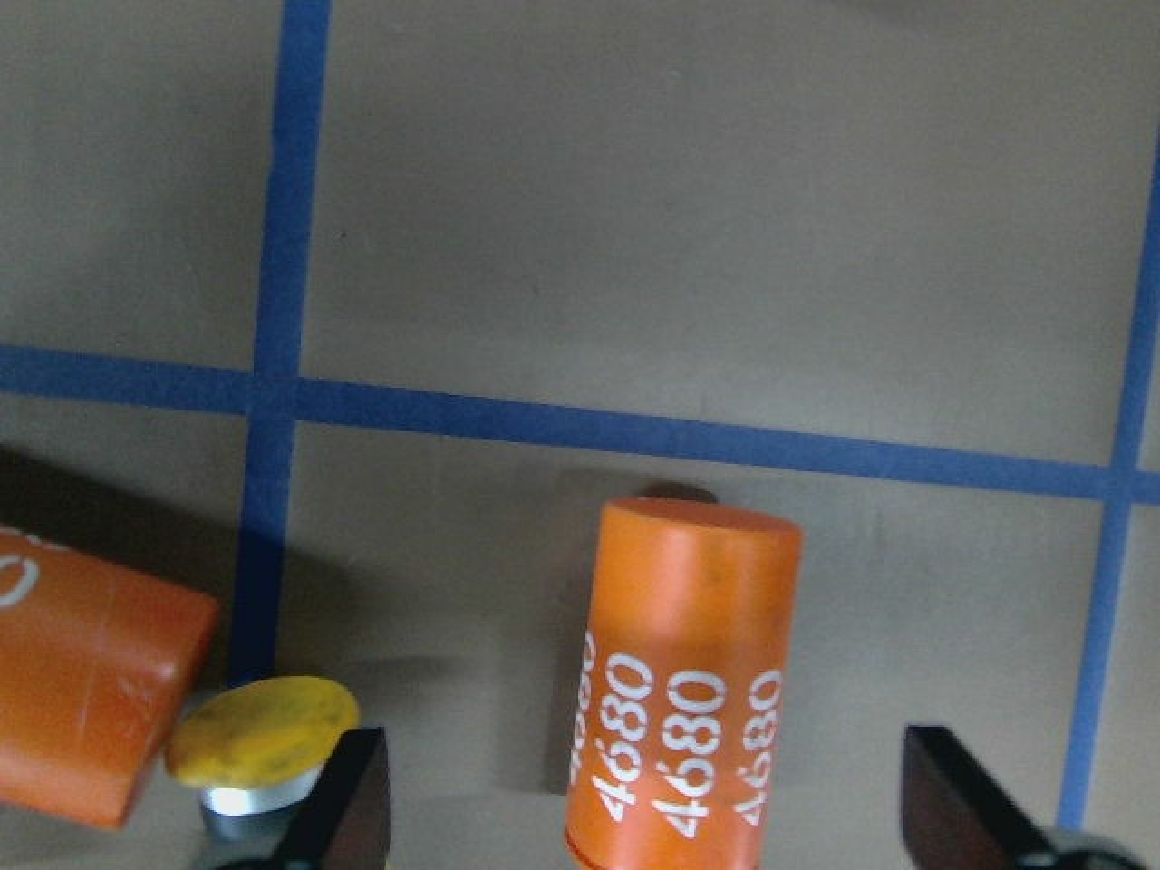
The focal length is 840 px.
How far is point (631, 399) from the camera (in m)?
0.212
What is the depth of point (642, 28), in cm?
20.4
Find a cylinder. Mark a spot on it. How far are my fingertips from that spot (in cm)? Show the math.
Where the fingertips would meet: at (649, 739), depth ≈ 16.0 cm
Cylinder: at (686, 642), depth ≈ 17.3 cm
Forward = object depth - fingertip depth = 17.3 - 16.0 = 1.3 cm
Right of the fingertips ≈ 0.8 cm
Down from the fingertips ≈ -1.5 cm
Straight-line distance = √(forward² + right² + down²) = √(1.3² + 0.8² + (-1.5)²) = 2.1 cm
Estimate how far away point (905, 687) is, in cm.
23.9
